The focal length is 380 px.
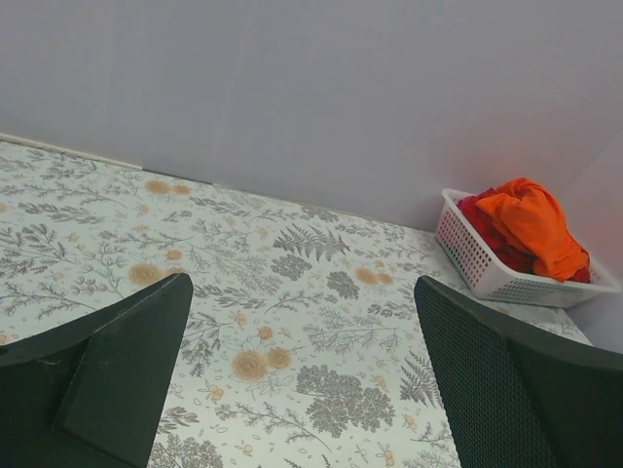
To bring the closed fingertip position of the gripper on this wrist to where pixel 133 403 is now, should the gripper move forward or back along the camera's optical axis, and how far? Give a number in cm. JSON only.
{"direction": "back", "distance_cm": 4.7}

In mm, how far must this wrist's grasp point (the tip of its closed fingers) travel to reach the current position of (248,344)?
351

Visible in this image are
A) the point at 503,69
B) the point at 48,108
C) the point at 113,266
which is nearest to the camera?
the point at 113,266

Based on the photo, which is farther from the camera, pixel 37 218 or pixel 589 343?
pixel 589 343

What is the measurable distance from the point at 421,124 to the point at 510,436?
72.7cm

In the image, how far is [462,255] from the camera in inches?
29.68

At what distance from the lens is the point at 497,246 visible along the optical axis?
0.71 meters

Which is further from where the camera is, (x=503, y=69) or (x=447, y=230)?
(x=447, y=230)

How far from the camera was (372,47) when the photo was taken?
62.7cm

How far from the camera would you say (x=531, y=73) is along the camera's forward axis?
27.67 inches

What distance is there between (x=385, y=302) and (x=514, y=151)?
1.533ft

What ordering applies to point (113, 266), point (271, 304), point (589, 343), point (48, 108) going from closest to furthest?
1. point (113, 266)
2. point (271, 304)
3. point (48, 108)
4. point (589, 343)

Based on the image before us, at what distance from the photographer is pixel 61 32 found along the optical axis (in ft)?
1.77

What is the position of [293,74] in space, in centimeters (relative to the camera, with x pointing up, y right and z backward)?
(27.1, -1.7, -63.4)

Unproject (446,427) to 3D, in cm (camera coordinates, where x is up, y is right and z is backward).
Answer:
(-24.3, 18.3, -48.6)

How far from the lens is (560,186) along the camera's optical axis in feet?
2.97

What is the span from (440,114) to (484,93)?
0.09 metres

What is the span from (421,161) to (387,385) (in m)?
0.47

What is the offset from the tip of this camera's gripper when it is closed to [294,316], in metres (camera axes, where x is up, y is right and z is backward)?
(-0.092, -0.012, -0.386)

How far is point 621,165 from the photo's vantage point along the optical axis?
32.03 inches

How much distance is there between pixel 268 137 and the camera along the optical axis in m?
0.70

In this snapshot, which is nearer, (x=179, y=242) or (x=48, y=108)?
(x=179, y=242)

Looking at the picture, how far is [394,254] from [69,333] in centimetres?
70.6

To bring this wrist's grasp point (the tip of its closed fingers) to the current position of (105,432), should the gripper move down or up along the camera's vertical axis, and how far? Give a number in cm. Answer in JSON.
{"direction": "down", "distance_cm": 2.7}

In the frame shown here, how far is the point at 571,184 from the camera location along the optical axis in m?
0.90

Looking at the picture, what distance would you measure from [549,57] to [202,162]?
26.10 inches

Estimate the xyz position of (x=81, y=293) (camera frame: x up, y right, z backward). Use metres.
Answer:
(-0.066, -0.260, -0.442)
